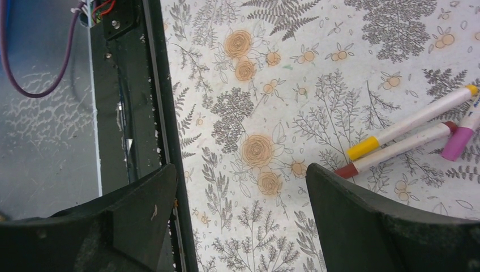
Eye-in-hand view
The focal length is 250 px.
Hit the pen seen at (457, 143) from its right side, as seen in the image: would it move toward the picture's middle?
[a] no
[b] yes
b
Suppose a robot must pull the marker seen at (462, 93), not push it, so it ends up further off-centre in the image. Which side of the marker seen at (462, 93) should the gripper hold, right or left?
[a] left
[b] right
b
